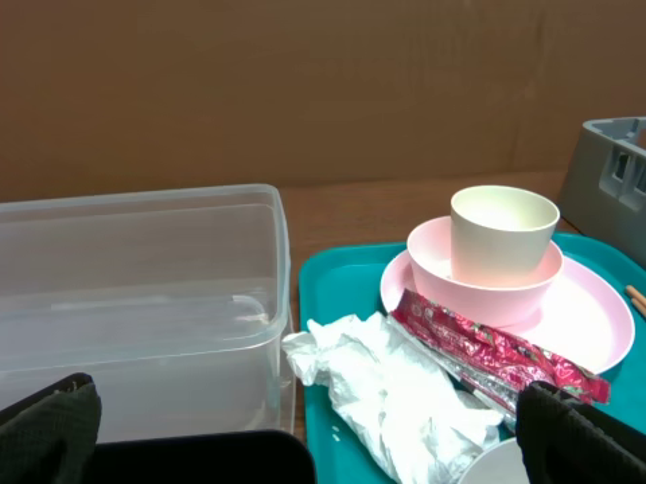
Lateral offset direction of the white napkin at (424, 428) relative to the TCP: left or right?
right
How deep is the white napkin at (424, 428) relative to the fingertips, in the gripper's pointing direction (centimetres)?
10.5
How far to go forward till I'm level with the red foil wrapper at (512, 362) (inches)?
5.2
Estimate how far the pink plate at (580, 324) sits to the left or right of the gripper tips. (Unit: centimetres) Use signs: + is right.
+20.7
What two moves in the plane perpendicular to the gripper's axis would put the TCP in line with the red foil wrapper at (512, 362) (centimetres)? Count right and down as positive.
[+12.0, +10.6]
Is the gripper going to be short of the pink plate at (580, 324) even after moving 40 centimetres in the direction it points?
No
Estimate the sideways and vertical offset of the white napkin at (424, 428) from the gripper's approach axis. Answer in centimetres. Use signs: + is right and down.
[+6.5, +13.1]
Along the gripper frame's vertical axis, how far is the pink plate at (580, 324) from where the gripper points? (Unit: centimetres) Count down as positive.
+13.1
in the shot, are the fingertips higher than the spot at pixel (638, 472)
Yes
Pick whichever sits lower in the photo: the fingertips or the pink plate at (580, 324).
The fingertips
